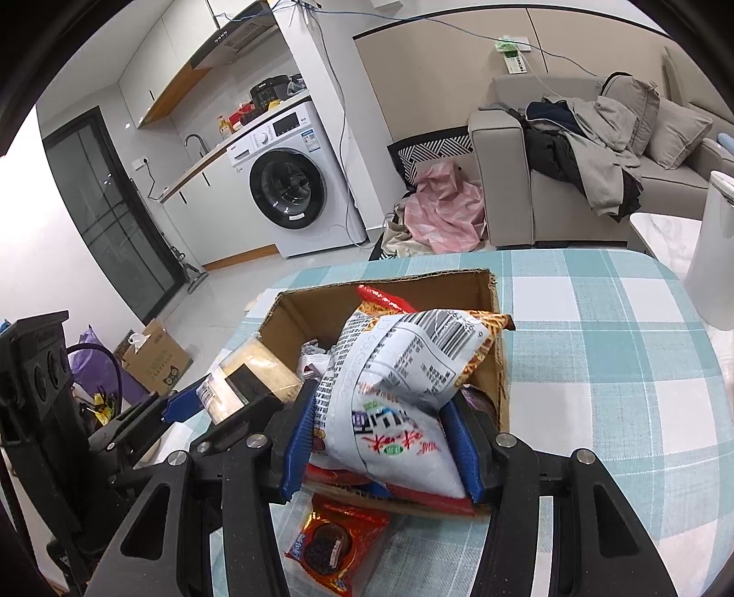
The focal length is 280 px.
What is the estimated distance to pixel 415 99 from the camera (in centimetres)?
147.0

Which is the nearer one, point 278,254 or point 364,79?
point 364,79

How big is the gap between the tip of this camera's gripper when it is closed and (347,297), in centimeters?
15.0

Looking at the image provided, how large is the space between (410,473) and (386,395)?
0.088ft

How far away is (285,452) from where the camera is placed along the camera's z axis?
2.82 inches

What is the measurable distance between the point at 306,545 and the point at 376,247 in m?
1.26

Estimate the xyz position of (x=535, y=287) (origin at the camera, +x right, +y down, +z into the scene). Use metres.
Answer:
(0.204, -0.040, 0.329)

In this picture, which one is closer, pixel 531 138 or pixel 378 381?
pixel 378 381

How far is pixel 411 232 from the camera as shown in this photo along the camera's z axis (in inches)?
47.36

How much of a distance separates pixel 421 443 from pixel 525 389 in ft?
0.68

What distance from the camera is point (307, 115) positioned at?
41.73 inches

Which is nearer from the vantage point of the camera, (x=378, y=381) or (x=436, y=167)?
(x=378, y=381)

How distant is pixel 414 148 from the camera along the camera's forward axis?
65.94 inches

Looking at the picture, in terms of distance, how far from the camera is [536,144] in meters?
0.79

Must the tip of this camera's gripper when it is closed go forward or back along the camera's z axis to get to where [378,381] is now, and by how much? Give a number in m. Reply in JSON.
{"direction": "back", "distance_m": 0.042}

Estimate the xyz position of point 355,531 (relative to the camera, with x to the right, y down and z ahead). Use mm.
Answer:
(-19, 166, 174)

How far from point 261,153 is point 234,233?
95.8 cm

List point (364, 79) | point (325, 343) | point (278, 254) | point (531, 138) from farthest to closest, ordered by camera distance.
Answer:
point (278, 254), point (364, 79), point (531, 138), point (325, 343)

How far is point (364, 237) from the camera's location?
1526mm

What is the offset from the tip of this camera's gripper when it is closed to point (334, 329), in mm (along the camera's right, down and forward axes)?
(-50, -25, 171)

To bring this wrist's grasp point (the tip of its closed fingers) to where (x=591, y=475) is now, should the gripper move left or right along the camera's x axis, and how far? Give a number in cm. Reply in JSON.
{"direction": "right", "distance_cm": 5.7}

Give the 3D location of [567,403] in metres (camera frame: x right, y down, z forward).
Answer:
(0.176, 0.080, 0.213)

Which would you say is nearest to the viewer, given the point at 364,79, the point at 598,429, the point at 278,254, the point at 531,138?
the point at 598,429

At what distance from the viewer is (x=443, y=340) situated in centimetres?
9.4

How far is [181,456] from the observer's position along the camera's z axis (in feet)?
0.20

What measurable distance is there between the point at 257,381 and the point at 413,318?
0.09 m

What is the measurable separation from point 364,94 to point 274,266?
52.96 inches
